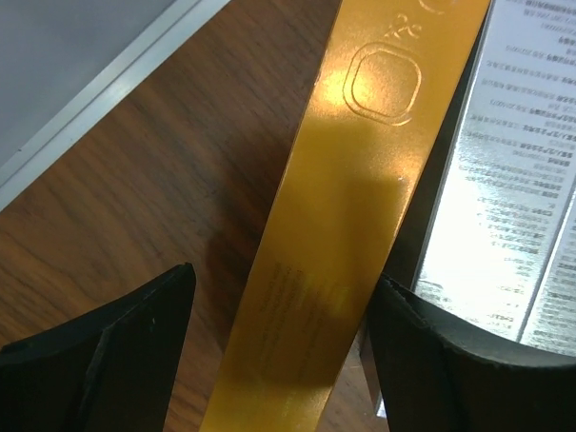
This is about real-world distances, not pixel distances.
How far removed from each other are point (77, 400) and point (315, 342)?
0.237ft

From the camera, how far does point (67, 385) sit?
68 mm

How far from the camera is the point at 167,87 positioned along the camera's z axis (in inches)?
6.17

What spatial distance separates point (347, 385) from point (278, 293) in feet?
0.295

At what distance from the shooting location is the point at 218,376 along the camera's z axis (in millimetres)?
128

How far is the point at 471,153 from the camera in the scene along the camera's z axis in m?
0.118

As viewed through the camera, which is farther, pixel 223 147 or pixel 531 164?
pixel 223 147

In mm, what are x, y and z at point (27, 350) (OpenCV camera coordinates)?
(-49, 25, 71)

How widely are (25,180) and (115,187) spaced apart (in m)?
0.043

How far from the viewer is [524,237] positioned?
12.4 cm

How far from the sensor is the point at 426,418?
0.262ft

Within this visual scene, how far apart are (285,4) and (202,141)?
0.065m

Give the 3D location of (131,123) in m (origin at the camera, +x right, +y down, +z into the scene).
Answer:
(-0.067, -0.040, 0.161)

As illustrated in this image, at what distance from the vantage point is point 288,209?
0.115 m

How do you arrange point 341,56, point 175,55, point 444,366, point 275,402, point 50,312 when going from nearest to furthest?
point 444,366 → point 341,56 → point 275,402 → point 175,55 → point 50,312

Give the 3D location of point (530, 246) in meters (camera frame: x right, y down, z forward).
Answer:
(0.084, 0.011, 0.124)

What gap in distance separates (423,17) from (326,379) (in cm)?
11.7

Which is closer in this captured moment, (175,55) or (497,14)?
(497,14)

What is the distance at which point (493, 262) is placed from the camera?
126 mm

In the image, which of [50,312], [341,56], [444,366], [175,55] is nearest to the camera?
[444,366]

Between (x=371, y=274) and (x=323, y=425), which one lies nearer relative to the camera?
(x=371, y=274)

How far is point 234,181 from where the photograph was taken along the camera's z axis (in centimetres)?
16.3

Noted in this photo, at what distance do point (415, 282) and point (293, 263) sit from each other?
0.044 m
